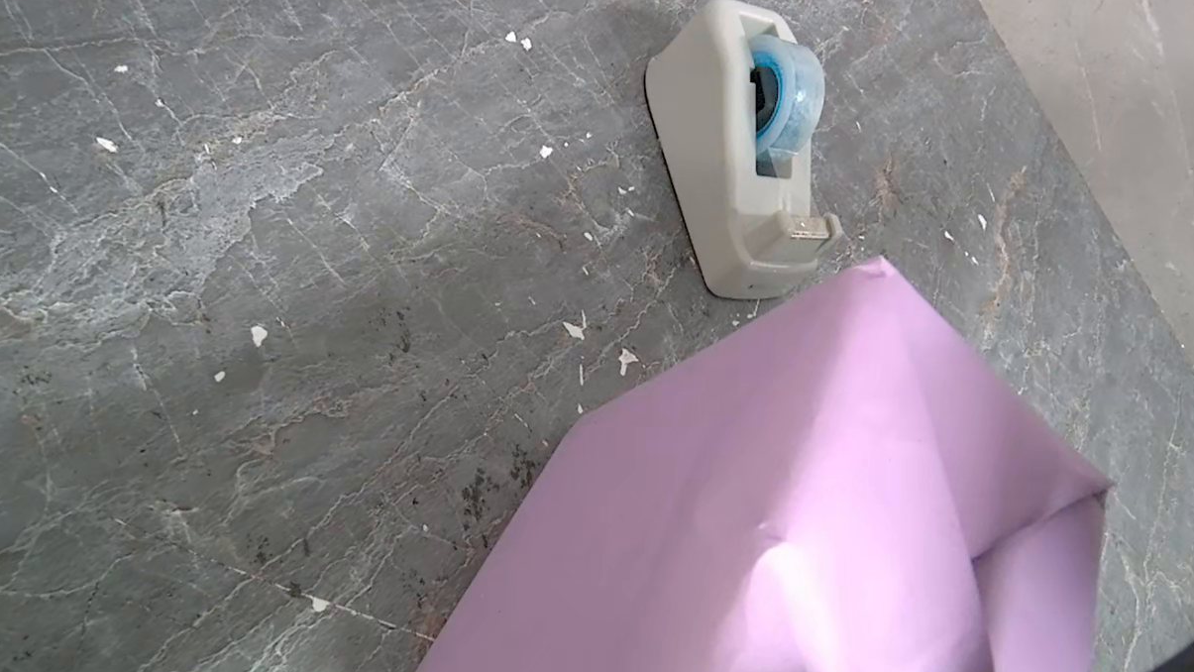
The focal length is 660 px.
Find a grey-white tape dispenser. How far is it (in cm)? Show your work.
Position in the image: (723, 154)
Endpoints: (668, 172), (816, 126)
Size in the image = √((816 - 668)² + (172 - 126)²) = 155 px
Real size ≈ 6.6 cm
Distance = focal length · real size / size in the image = 660 · 6.6 / 155 = 28.1 cm
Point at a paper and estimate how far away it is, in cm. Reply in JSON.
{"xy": [661, 596], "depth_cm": 10.8}
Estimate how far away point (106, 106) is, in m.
0.203
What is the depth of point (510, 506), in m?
0.226
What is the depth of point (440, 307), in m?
0.235
